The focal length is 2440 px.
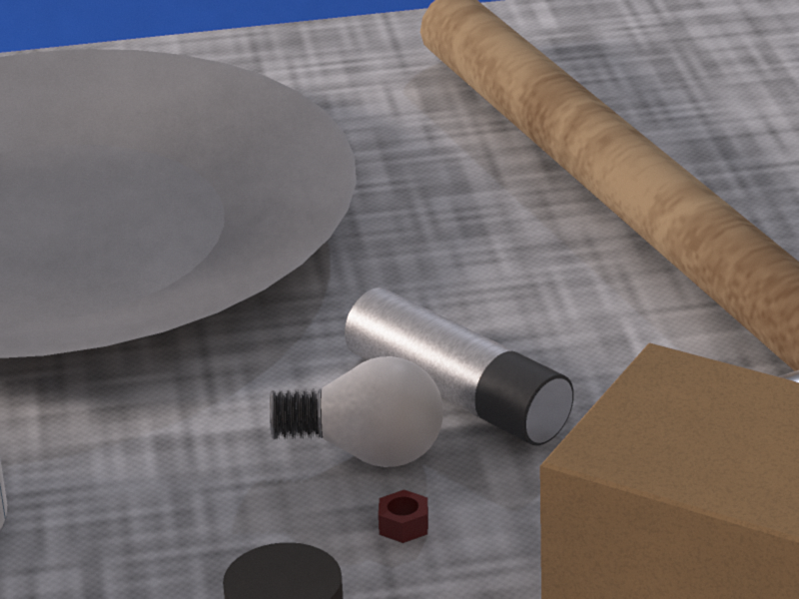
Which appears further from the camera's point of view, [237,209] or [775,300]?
[237,209]

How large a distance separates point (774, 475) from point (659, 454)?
26 mm

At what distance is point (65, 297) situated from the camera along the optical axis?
0.739 metres

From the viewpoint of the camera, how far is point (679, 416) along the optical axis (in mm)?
560

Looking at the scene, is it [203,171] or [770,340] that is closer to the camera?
[770,340]

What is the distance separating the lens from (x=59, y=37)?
2876mm

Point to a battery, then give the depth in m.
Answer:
(463, 365), 0.672 m

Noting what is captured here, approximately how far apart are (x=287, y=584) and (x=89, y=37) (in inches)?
92.56

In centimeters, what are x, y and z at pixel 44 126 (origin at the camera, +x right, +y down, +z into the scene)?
(-12.1, -5.9, 82.9)

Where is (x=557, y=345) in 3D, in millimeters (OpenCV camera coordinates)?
(46, 14, 712)

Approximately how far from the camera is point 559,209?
0.781 meters

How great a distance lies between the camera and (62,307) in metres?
0.734

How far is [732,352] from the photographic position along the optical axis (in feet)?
2.314

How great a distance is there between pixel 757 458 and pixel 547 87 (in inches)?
10.96

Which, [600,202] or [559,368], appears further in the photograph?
[600,202]

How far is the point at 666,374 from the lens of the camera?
0.575 meters

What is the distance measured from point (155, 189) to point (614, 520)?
0.295 metres

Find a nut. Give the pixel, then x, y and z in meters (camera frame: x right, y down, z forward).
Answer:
[402,516], at (0.001, 0.056, 0.633)

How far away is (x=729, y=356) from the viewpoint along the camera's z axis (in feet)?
2.308
